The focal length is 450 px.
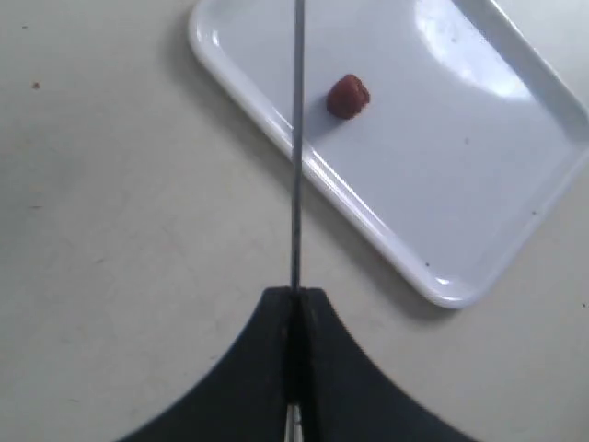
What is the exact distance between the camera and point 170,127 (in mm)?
271

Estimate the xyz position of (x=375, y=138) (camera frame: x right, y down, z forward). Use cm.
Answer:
(5.5, -4.1, 30.2)

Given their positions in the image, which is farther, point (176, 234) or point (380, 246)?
point (380, 246)

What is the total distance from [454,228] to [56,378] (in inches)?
9.97

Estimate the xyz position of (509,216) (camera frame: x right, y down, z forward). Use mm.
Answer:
(152, 12, 320)

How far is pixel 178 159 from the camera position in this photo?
0.27 meters

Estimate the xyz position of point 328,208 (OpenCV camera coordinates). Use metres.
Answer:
(0.022, 0.005, 0.289)

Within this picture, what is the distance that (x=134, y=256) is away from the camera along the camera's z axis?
25.6 cm

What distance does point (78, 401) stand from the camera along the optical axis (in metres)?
0.24

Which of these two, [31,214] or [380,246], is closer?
[31,214]

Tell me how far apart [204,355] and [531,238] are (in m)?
0.24

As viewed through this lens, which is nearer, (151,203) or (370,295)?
(151,203)

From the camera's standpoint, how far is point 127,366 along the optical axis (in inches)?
9.72

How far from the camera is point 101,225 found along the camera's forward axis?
9.98 inches

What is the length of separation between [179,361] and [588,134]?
0.33 m

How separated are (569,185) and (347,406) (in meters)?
0.34

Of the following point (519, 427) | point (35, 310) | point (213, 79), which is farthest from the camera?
point (519, 427)

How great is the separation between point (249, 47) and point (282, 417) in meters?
0.26

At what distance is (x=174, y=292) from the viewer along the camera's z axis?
10.17 inches

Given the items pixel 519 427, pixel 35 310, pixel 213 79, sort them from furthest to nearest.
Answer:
pixel 519 427
pixel 213 79
pixel 35 310

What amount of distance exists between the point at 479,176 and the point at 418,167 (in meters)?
0.05

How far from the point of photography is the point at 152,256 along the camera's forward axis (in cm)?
25.8

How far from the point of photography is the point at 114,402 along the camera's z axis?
24.3 centimetres
